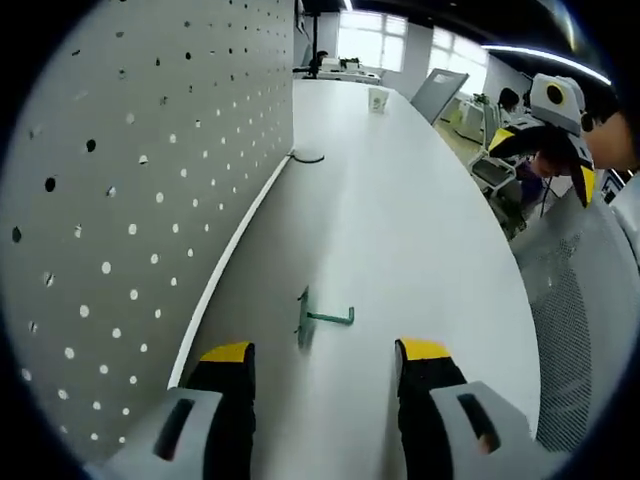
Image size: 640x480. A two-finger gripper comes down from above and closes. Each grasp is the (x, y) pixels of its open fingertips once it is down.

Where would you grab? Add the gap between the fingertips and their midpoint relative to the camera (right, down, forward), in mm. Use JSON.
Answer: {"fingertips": [[279, 319], [340, 301]], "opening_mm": 51, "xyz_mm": [-10, 52, 161]}

